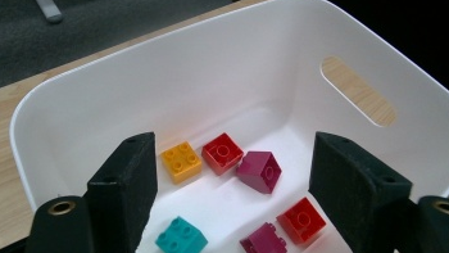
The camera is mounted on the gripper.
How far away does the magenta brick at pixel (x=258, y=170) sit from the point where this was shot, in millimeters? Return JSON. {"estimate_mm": 276}
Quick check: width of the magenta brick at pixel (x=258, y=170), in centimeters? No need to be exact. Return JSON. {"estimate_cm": 4}
